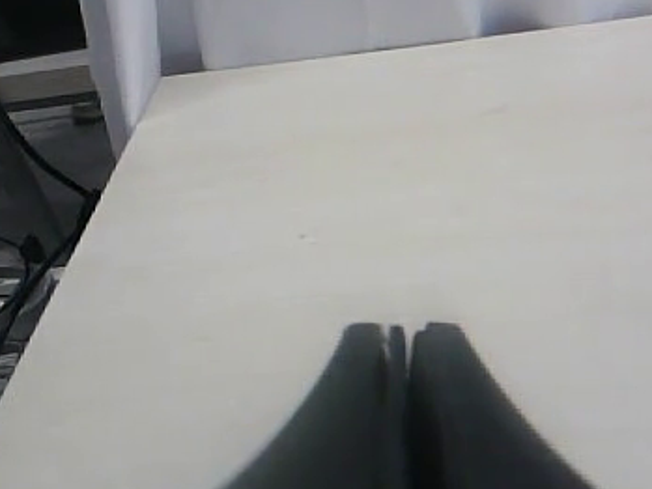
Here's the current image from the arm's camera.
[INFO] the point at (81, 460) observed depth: 16.2 inches
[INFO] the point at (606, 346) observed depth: 15.7 inches
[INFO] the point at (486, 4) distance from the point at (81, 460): 17.3 inches
